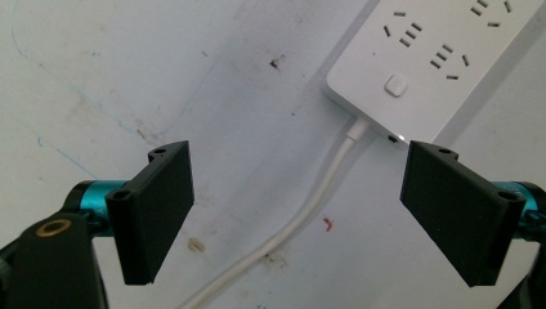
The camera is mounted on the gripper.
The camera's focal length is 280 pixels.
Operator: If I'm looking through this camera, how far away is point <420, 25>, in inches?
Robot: 7.3 inches
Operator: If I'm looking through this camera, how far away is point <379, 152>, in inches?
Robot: 8.7 inches
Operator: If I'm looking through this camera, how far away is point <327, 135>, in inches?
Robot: 8.8 inches
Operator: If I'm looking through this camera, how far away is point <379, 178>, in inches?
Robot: 8.7 inches
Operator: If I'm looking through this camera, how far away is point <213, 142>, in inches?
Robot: 9.1 inches
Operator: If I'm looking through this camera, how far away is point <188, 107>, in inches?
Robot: 9.1 inches
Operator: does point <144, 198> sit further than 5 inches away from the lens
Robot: no
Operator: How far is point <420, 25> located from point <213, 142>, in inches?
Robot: 6.8 inches
